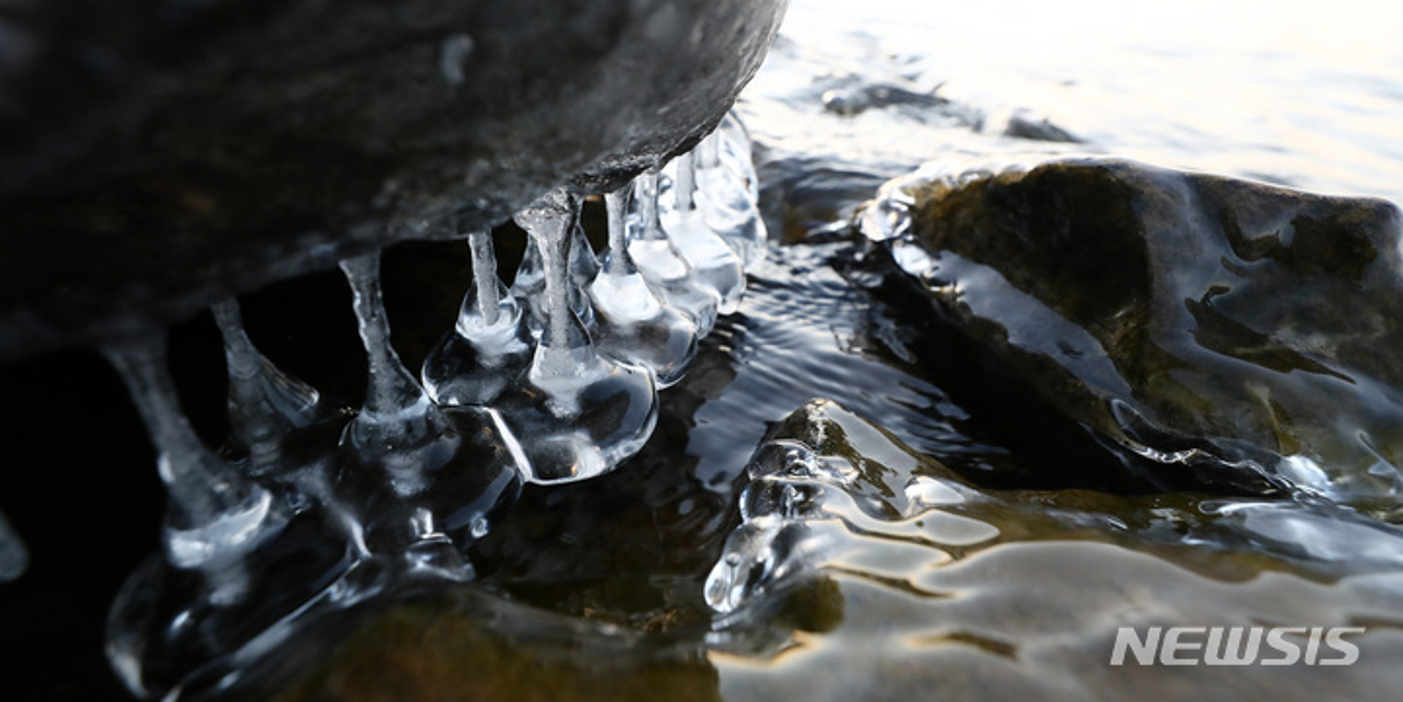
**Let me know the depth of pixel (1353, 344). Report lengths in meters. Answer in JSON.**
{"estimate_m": 0.522}

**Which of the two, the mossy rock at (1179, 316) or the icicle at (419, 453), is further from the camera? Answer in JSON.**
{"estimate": "mossy rock"}

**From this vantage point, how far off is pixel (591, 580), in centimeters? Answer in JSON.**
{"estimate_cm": 41.2}

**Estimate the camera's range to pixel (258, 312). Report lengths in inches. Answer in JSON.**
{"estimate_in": 22.2}

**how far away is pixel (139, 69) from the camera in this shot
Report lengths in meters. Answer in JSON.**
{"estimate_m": 0.214}

